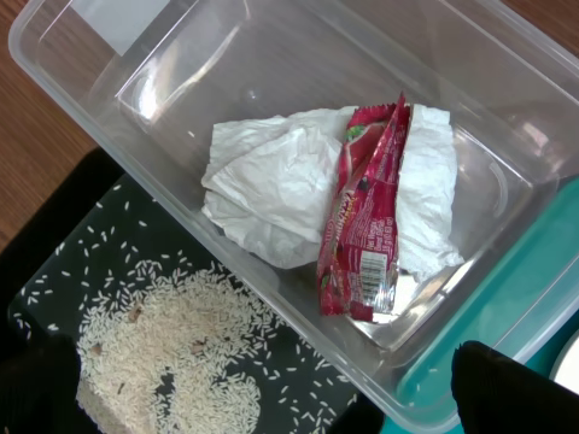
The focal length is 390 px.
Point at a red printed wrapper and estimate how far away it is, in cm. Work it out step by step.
Position in the image: (358, 247)
Edge pixels: (352, 318), (370, 108)
Apparent size = √((370 − 352)² + (318 − 108)²) = 211 px
Real size ≈ 12.9 cm
Distance from the camera = focal length × real size ÷ apparent size = 390 × 12.9 ÷ 211 = 23.8 cm
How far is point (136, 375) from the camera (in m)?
0.299
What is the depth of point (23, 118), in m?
0.332
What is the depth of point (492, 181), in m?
0.277
